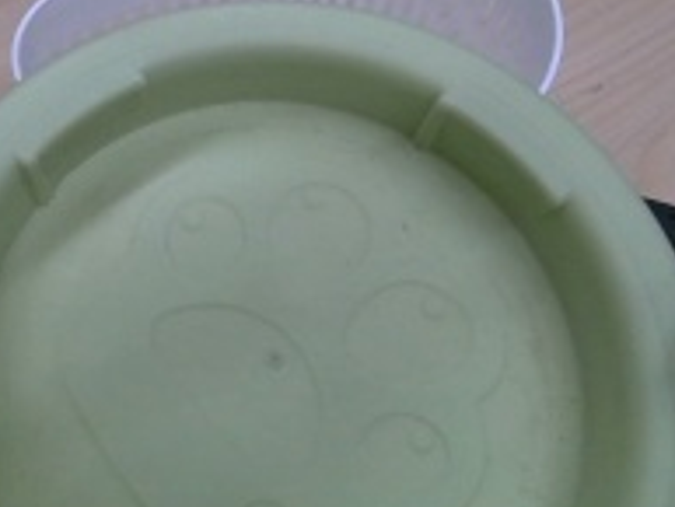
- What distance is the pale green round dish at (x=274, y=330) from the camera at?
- 73 millimetres
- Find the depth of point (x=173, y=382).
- 70 millimetres
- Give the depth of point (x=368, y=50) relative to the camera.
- 77 millimetres
